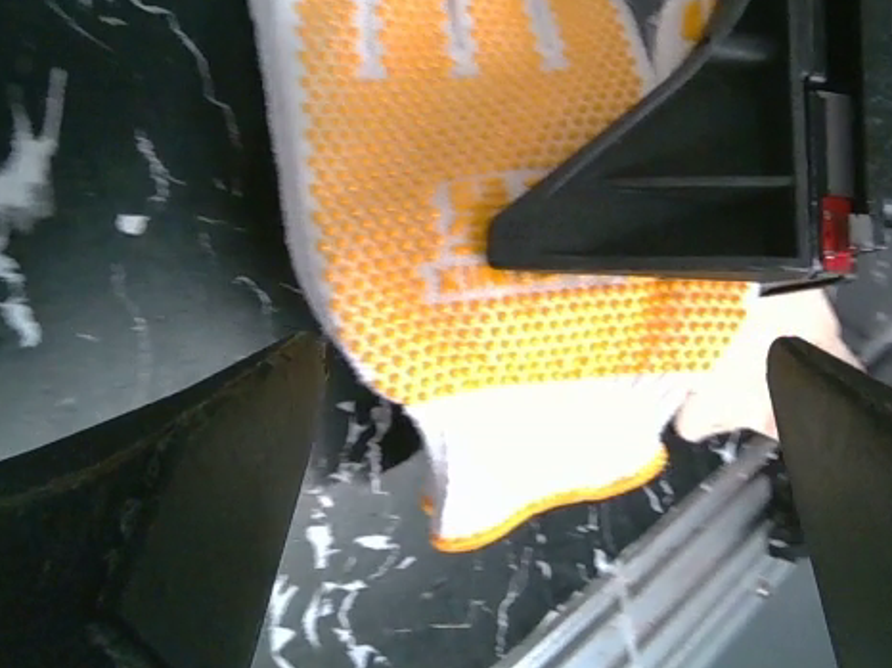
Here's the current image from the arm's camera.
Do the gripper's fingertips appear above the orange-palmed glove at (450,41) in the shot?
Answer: no
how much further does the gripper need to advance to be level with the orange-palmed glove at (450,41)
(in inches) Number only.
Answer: 4
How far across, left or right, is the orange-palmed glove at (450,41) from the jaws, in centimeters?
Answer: left by 3
